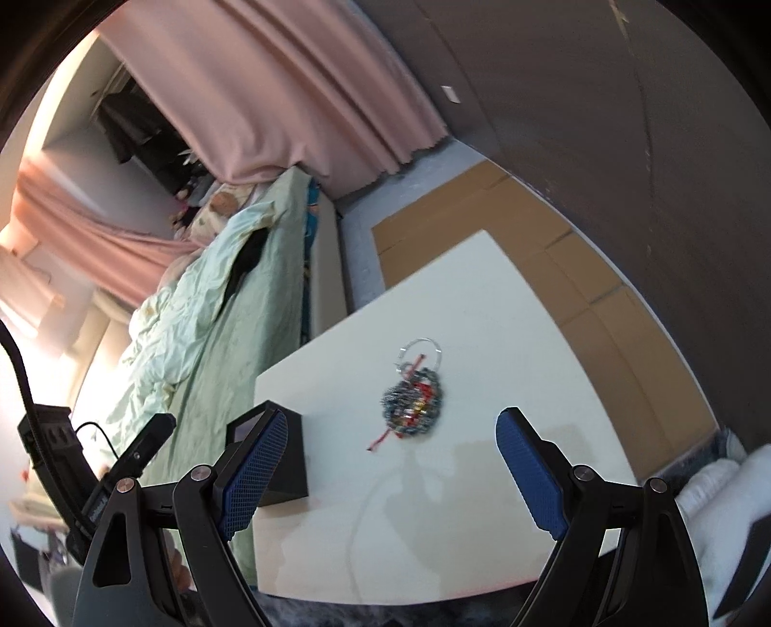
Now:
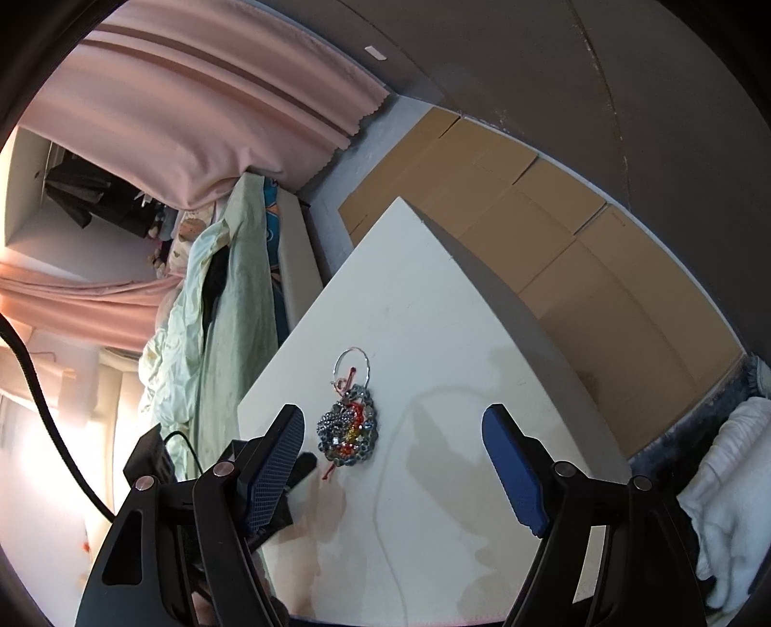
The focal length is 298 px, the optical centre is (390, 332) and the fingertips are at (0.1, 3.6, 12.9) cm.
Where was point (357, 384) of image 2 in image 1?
[427, 367]
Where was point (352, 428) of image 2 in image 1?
[420, 402]
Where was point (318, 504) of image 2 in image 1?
[351, 474]
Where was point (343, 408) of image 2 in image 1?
[410, 386]
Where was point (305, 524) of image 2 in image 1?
[324, 497]
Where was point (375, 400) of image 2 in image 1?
[442, 383]
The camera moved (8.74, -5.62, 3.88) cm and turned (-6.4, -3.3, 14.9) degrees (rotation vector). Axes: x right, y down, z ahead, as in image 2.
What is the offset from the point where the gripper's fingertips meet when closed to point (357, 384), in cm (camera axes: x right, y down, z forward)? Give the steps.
Same point in image 1: (427, 367)
Lens distortion: small
With the camera's turn undone = (427, 367) rotated by (6.4, 3.3, -14.9) degrees = (448, 321)
Parallax in x = 448 - 357 = 91 px
Pixels from centre = 448 - 390 = 58 px
Depth = (focal length * move right - pixels from centre * move ahead) / parallax = (298 * 8.74 - 58 * 3.88) / 91 = (2604.52 - 225.04) / 91 = 2379.48 / 91 = 26.1 cm
Right of the camera = (x - centre x) * depth / focal length = (357 - 390) * 26.1 / 298 = -2.9 cm
Down from the camera = (y - centre y) * depth / focal length = (384 - 332) * 26.1 / 298 = 4.6 cm
From the fingertips = (right, down, depth) - fingertips = (-2.9, 4.6, 26.1) - (0.1, 3.6, 12.9) = (-3.0, 1.0, 13.2) cm
Between the fingers? no
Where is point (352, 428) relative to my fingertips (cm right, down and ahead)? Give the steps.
Same point in image 1: (420, 402)
Lens distortion: small
With the camera's turn undone = (420, 402) rotated by (6.4, 3.3, -14.9) degrees = (449, 356)
Parallax in x = 449 - 352 = 97 px
Pixels from centre = 449 - 390 = 59 px
Depth = (focal length * move right - pixels from centre * move ahead) / parallax = (298 * 8.74 - 59 * 3.88) / 97 = (2604.52 - 228.92) / 97 = 2375.6 / 97 = 24.5 cm
Right of the camera ~ -3.2 cm
Down from the camera ~ 8.2 cm
From the fingertips = (right, down, depth) - fingertips = (-3.2, 8.2, 24.5) - (0.1, 3.6, 12.9) = (-3.3, 4.6, 11.6) cm
Between the fingers? no
